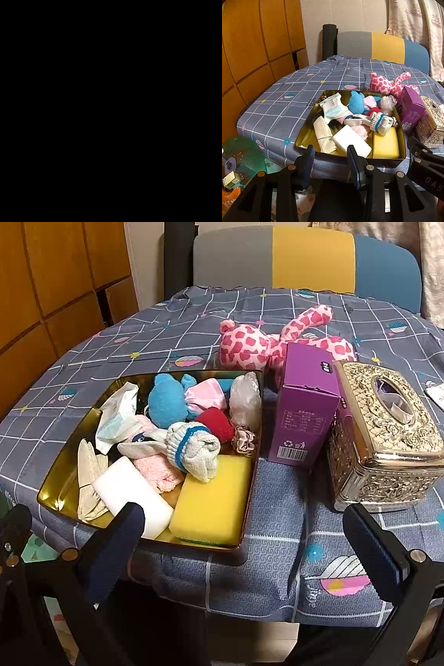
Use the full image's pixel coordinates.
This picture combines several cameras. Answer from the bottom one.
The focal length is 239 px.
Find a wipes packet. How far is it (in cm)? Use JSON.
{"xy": [117, 413], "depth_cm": 29.1}
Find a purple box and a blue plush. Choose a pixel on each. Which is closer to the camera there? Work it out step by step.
Purple box: pixel (302, 407), depth ≈ 22.7 cm
Blue plush: pixel (168, 405), depth ≈ 31.4 cm
Depths: 22.7 < 31.4
Answer: purple box
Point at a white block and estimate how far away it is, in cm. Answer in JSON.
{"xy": [133, 492], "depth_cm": 23.5}
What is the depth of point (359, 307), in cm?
73.5
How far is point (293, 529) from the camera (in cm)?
23.7
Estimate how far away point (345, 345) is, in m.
0.310
